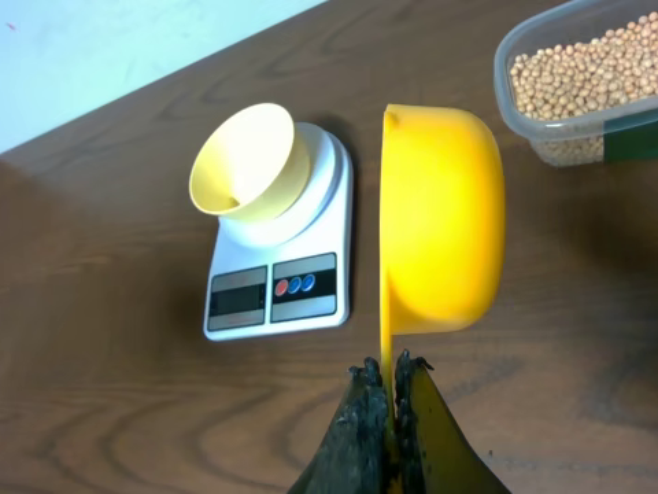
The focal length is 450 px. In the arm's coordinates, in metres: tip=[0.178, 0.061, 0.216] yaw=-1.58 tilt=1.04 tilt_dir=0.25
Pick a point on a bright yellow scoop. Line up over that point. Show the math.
Bright yellow scoop: at (442, 185)
Where the gripper would land: (526, 481)
Offset right in the picture ~ 0.022 m, ignoring height (the point only appears left of the landing spot because of the viewpoint)
Offset up in the picture ~ 0.043 m
Picture right, in the arm's axes = (cos(yaw), sin(yaw)) = (cos(-1.58), sin(-1.58)) = (-0.009, -1.000)
Picture up, in the arm's axes = (-sin(yaw), cos(yaw)) = (1.000, -0.009)
Move = offset right * picture right + offset up * picture up = 0.022 * (-0.009, -1.000) + 0.043 * (1.000, -0.009) = (0.043, -0.022) m
Goal = tip + move = (0.178, 0.061) + (0.043, -0.022) = (0.221, 0.039) m
Length of the move = sqrt(0.043**2 + (-0.022)**2) = 0.048 m
Lined up to begin with (within 0.02 m)? 0.048 >= 0.02, so no
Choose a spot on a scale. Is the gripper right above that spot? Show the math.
Scale: at (277, 288)
Where the gripper would land: (526, 481)
Offset right in the picture ~ -0.188 m
Offset up in the picture ~ 0.157 m
Picture right, in the arm's axes = (cos(yaw), sin(yaw)) = (cos(-1.58), sin(-1.58)) = (-0.009, -1.000)
Picture up, in the arm's axes = (-sin(yaw), cos(yaw)) = (1.000, -0.009)
Move = offset right * picture right + offset up * picture up = -0.188 * (-0.009, -1.000) + 0.157 * (1.000, -0.009) = (0.159, 0.187) m
Goal = tip + move = (0.178, 0.061) + (0.159, 0.187) = (0.337, 0.248) m
Length of the move = sqrt(0.159**2 + 0.187**2) = 0.245 m
Lined up (within 0.02 m)? 0.245 >= 0.02, so no
